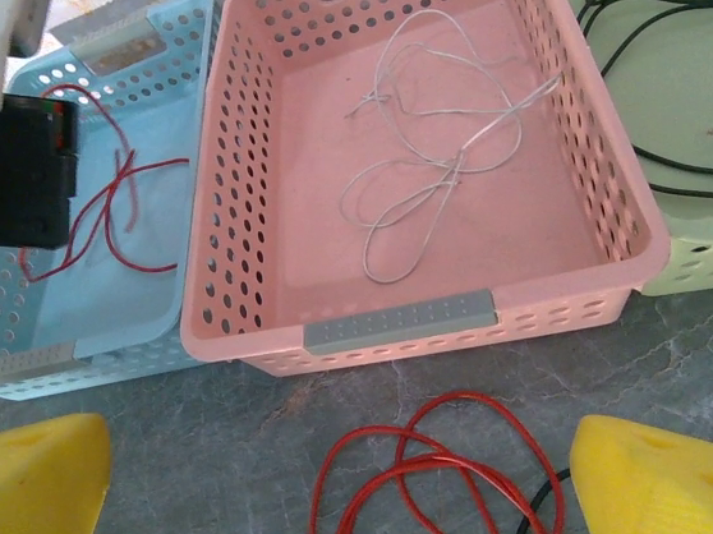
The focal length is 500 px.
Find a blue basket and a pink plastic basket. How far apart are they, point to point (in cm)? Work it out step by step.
Blue basket: at (9, 337), depth ≈ 37.1 cm
Pink plastic basket: at (546, 239), depth ≈ 27.8 cm
Difference across the image ≈ 37.0 cm
Depth difference = 37.1 − 27.8 = 9.3 cm
Distance = √(difference across the image² + depth difference²) = √(37.0² + 9.3²) = 38.2 cm
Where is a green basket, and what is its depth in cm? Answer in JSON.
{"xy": [676, 83], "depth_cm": 29.6}
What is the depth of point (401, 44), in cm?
39.7
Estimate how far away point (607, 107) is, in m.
0.212
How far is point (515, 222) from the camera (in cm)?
29.0
